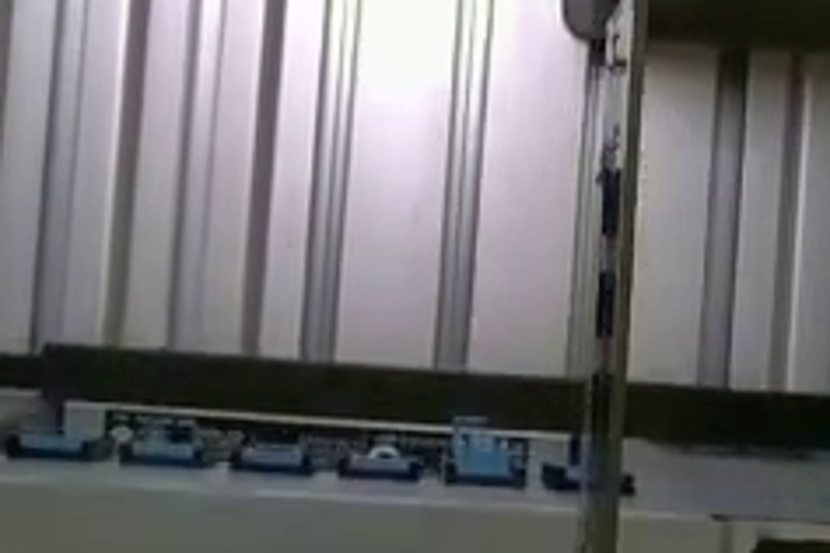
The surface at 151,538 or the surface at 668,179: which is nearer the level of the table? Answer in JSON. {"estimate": "surface at 668,179"}
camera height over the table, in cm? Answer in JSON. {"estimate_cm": 40.5}
